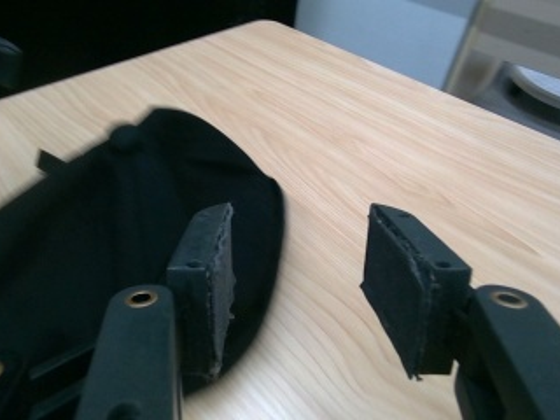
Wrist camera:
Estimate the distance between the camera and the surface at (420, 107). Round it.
18 in
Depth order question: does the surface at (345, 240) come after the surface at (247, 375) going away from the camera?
Yes
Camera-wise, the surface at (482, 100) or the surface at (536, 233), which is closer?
The surface at (536, 233)
